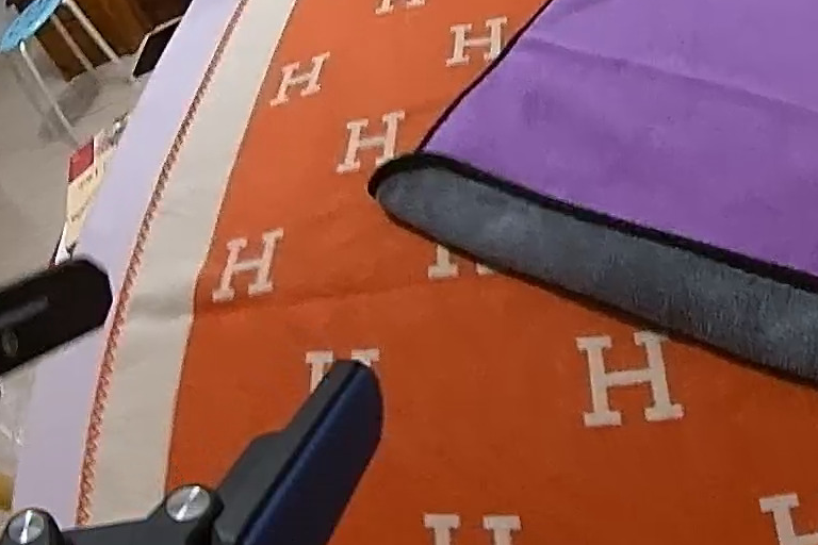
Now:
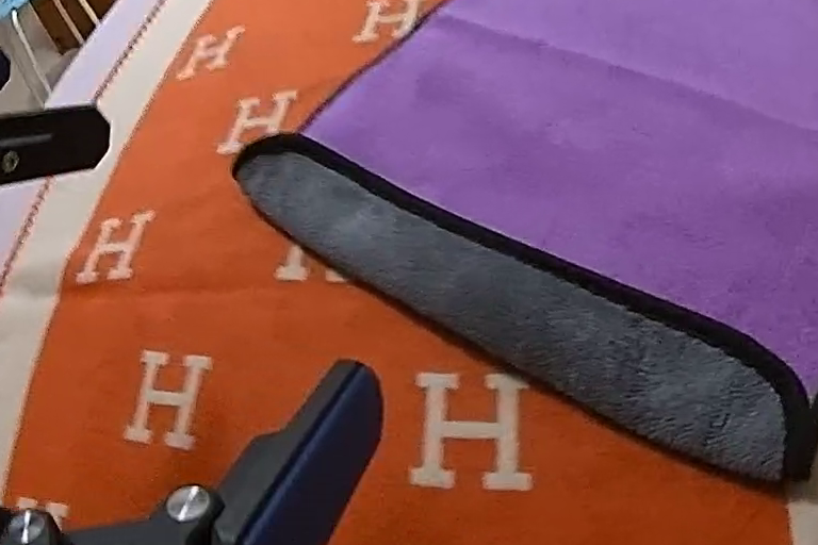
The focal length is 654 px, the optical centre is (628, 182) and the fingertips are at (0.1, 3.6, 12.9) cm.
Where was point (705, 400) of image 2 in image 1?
[810, 332]
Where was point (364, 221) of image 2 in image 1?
[512, 221]
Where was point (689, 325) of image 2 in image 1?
[791, 279]
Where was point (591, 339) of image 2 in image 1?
[720, 295]
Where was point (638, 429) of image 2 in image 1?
[761, 360]
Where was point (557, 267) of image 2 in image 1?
[683, 244]
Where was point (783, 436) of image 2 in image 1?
out of view
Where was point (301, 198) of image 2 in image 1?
[447, 206]
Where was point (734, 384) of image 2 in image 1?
out of view
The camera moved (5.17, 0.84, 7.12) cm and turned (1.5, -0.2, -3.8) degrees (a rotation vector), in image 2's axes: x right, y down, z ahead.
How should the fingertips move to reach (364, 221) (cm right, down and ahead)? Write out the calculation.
In image 1: (512, 221)
Lens distortion: too large to triangulate
Depth ≈ 26.3 cm
Right of the camera ≈ -11.3 cm
Down from the camera ≈ 1.7 cm
Offset = (right, down, depth) − fingertips = (-11.3, 1.7, 26.3) − (0.1, 3.6, 12.9) = (-11.4, -1.9, 13.4) cm
Between the fingers? no
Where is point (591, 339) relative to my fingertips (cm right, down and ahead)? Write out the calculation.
In image 1: (720, 295)
Lens distortion: small
Without the rotation = (720, 295) rotated by (-1.5, 0.2, 3.8) degrees = (714, 319)
Shift in x = 714 − 591 = 123 px
Pixels from centre = 714 − 628 = 86 px
Depth = (focal length × move right − pixels from centre × move ahead) / shift = (654 × 5.17 − 86 × 7.12) / 123 = (3381.18 − 612.32) / 123 = 2768.86 / 123 = 22.5 cm
Right of the camera = (x − centre x) × depth / focal length = (591 − 628) × 22.5 / 654 = -1.3 cm
Down from the camera = (y − centre y) × depth / focal length = (339 − 182) × 22.5 / 654 = 5.4 cm
Offset = (right, down, depth) − fingertips = (-1.3, 5.4, 22.5) − (0.1, 3.6, 12.9) = (-1.4, 1.8, 9.6) cm
Between the fingers? no
